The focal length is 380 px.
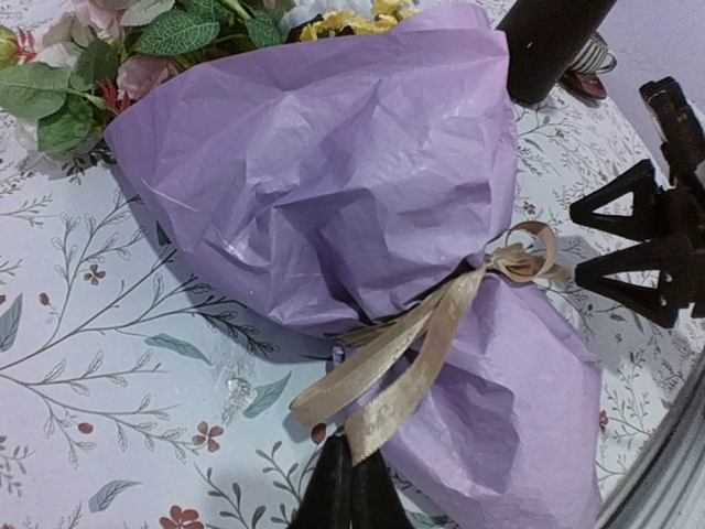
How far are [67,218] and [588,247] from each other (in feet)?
1.33

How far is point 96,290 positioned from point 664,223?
37.0 centimetres

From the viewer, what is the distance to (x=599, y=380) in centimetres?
15.7

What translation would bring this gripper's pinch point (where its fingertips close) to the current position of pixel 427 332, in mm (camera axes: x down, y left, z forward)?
(-25, -29, 44)

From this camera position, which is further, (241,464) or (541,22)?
(541,22)

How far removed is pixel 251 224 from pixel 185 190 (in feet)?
0.10

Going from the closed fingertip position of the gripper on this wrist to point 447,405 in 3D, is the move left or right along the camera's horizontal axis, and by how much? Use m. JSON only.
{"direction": "right", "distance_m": 0.040}

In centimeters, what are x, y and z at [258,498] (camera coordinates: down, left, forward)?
(11.2, 4.3, 14.9)

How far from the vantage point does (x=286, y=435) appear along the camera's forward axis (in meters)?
0.17

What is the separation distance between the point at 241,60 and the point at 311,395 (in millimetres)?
132

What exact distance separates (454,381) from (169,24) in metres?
0.20

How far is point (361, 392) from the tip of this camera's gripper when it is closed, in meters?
0.04

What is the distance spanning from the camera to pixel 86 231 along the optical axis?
0.18 metres

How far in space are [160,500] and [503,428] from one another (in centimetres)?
15.5

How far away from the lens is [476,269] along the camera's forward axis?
151mm

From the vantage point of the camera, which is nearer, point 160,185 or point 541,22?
point 160,185

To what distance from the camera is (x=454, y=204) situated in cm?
13.2

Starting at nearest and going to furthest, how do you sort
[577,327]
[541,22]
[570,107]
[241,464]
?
1. [241,464]
2. [577,327]
3. [541,22]
4. [570,107]

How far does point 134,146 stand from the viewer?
151 millimetres

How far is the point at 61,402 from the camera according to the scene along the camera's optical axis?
136 mm

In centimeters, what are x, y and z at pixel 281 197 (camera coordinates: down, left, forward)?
(-2.3, 2.5, 13.6)

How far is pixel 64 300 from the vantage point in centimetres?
15.7

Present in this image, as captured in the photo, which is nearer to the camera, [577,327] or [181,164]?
[181,164]

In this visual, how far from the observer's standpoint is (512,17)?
12.39 inches

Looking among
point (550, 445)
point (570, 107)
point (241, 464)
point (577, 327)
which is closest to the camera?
point (550, 445)

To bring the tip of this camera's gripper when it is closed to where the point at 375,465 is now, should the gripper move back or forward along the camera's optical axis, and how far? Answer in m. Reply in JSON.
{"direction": "back", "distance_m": 0.019}

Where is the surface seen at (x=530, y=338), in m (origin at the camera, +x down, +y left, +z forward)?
(0.034, -0.077, 0.146)
